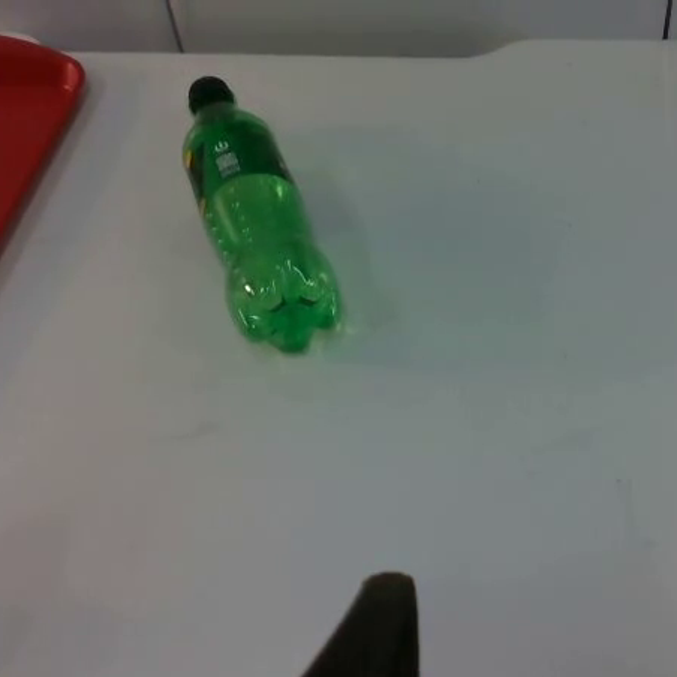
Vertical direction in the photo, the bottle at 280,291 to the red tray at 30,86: up.
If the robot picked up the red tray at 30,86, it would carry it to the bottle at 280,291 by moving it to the right in the frame.
